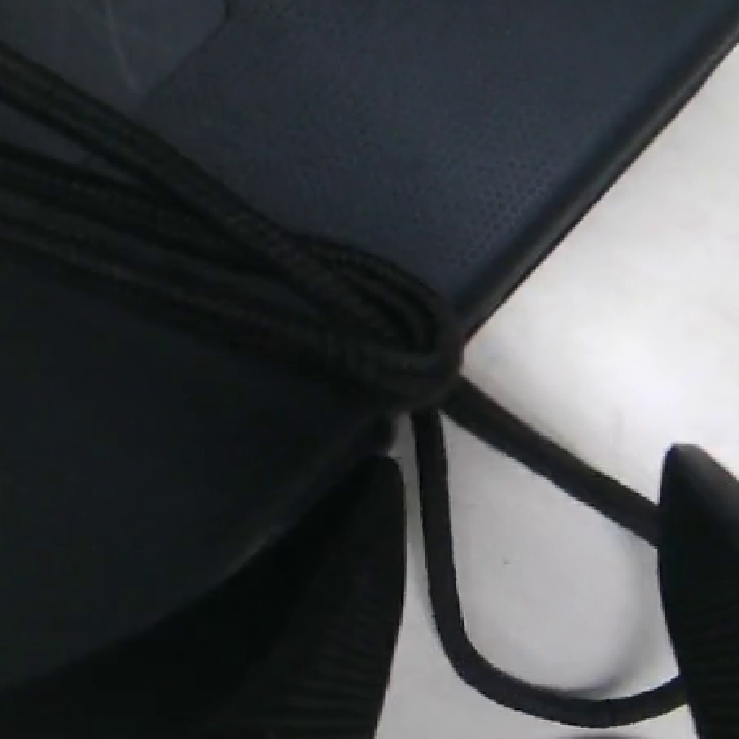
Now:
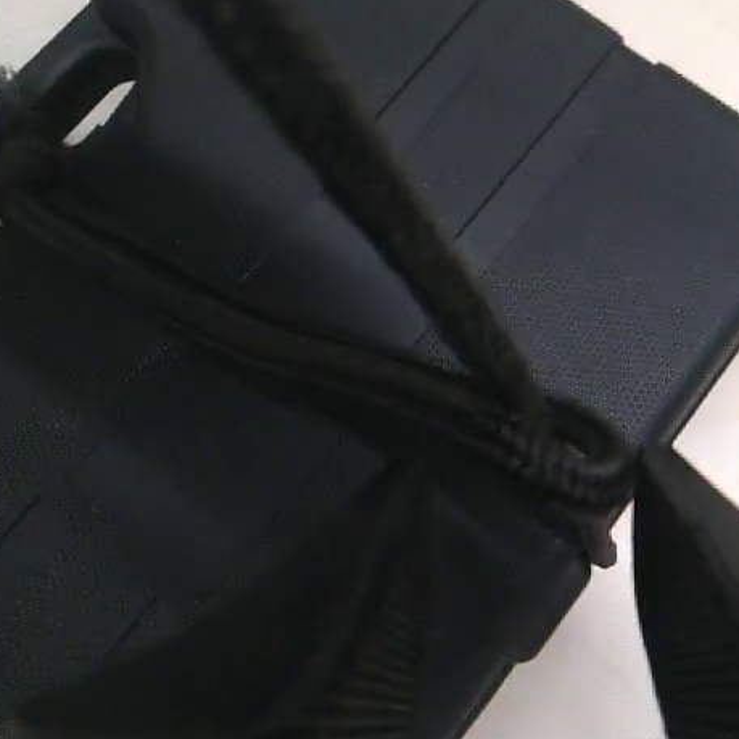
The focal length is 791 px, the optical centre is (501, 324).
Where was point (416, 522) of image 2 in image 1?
on the gripper
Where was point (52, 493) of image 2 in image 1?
out of view
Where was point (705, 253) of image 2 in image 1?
[603, 2]
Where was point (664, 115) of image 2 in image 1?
out of view
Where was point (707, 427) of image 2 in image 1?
[585, 248]
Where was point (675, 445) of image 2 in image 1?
[542, 267]
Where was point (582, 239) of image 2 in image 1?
out of view
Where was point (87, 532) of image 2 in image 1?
out of view
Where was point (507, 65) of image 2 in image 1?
out of view
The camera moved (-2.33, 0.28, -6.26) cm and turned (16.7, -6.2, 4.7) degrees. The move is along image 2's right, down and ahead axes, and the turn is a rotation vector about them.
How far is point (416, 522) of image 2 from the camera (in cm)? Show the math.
In image 1: it moves with the camera, so can't triangulate
Depth by eye ≈ 10.5 cm
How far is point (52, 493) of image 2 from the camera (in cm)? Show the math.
In image 1: out of view, so can't triangulate
Depth by eye ≈ 18.6 cm
